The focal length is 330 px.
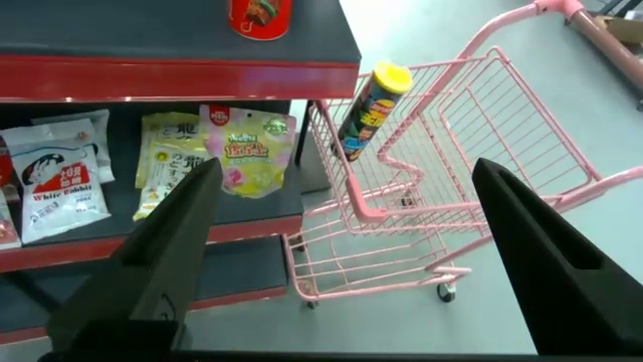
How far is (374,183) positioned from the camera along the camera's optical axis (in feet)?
4.630

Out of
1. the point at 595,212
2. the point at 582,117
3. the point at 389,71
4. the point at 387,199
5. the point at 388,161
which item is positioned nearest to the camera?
the point at 389,71

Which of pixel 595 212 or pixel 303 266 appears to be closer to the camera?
pixel 303 266

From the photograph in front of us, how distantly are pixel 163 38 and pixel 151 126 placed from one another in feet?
1.518

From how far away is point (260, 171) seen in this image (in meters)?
0.648

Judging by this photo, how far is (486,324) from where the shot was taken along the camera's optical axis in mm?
1207

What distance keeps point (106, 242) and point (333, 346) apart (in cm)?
74.9

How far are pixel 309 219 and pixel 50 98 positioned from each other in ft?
3.248

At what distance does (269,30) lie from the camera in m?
0.335

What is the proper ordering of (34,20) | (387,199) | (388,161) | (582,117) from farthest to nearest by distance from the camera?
(582,117), (387,199), (388,161), (34,20)

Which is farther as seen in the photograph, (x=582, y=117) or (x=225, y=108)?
(x=582, y=117)

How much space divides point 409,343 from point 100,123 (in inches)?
43.11

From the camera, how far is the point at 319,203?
4.344ft

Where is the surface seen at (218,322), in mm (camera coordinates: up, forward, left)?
(-430, 1029, 315)

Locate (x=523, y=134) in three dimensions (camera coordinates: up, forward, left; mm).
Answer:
(266, 1803, -1106)

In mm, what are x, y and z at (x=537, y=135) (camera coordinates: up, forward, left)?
(264, 1825, -1191)

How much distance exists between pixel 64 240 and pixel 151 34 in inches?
18.52

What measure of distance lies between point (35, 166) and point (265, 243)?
0.618 meters

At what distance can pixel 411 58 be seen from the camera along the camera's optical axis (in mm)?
2049

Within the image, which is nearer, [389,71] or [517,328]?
[389,71]

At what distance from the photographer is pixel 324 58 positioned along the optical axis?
0.349 metres

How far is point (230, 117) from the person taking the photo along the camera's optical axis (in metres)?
0.580

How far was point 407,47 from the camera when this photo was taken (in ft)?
6.876
